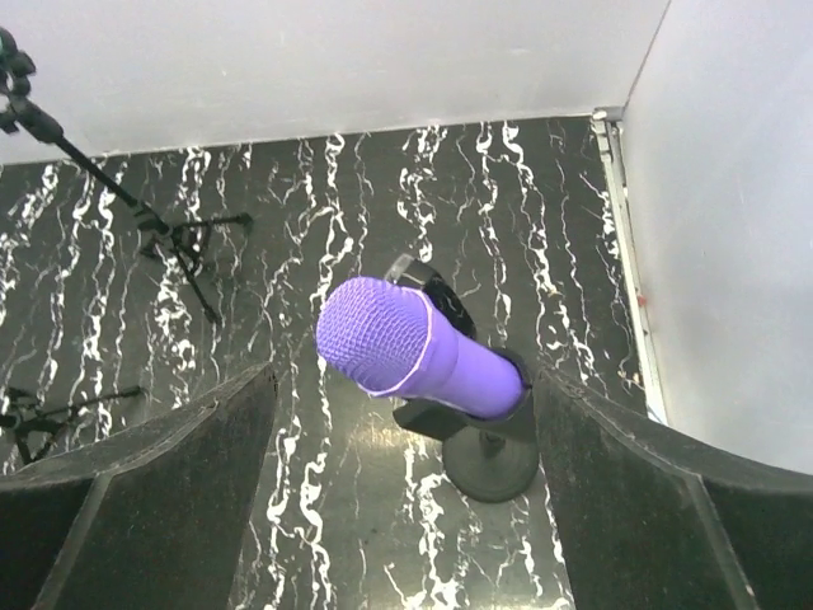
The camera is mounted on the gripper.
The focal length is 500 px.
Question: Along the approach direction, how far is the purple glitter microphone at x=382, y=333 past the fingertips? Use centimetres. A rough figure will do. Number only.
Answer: 4

